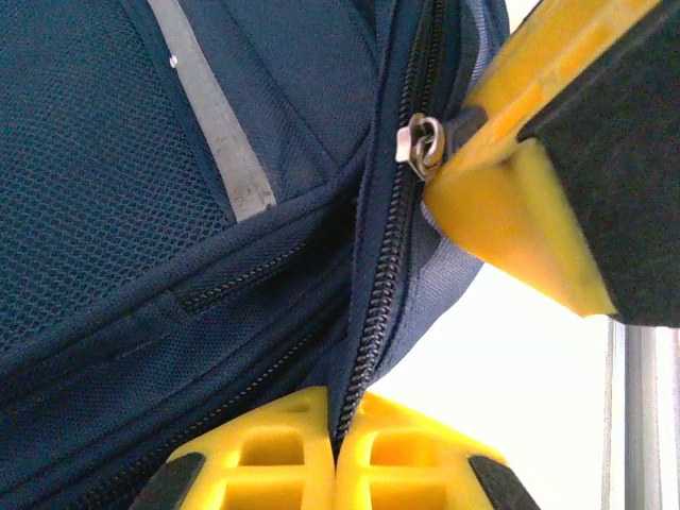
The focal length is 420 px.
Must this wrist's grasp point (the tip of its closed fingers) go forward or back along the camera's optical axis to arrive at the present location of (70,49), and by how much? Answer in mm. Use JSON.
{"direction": "forward", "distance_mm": 25}

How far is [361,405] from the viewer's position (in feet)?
0.264

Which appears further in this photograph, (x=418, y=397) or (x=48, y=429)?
(x=418, y=397)

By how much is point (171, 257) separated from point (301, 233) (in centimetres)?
2.8

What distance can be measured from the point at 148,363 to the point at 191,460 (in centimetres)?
3.3

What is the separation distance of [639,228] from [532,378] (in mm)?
184

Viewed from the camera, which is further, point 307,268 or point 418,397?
point 418,397

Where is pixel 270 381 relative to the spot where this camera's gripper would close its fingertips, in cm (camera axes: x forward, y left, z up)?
(0.0, 1.5, 0.6)

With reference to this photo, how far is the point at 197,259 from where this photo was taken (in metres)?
0.087

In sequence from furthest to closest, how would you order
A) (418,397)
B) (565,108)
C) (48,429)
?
(418,397)
(48,429)
(565,108)

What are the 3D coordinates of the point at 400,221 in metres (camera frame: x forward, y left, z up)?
(0.075, -0.012, 0.007)

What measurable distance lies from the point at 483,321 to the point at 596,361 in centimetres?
7.1

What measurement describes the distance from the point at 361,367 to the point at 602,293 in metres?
0.040

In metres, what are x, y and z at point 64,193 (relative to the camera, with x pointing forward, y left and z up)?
(0.099, 0.064, 0.015)

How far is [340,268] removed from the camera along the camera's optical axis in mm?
99

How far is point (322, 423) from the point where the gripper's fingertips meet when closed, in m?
0.021

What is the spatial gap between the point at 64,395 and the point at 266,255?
0.166 ft

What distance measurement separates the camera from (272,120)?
0.108 metres

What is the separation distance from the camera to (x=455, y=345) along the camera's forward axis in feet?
0.696

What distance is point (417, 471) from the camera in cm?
6.0

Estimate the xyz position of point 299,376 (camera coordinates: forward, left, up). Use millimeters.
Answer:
(97, 8, -27)

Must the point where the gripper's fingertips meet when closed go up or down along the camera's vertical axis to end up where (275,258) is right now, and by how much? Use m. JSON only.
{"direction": "up", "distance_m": 0.034}

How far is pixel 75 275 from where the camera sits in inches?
3.49

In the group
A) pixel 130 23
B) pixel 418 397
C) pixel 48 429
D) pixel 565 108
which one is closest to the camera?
pixel 565 108

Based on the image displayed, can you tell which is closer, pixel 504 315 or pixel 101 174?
pixel 101 174

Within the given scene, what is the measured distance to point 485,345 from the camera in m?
0.217

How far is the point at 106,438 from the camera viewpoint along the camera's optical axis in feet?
0.274
